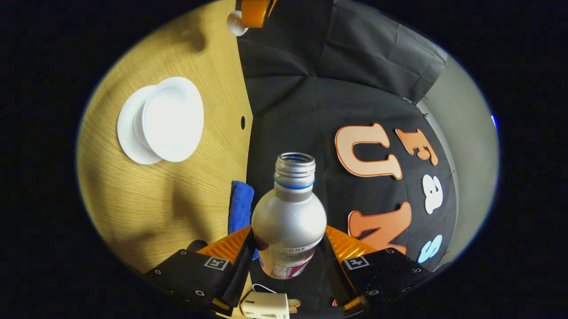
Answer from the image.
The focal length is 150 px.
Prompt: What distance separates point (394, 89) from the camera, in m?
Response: The camera is 0.685 meters from point (394, 89).

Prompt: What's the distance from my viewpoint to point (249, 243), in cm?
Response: I'd estimate 10.2 centimeters.

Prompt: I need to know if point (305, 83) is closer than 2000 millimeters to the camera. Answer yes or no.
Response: yes

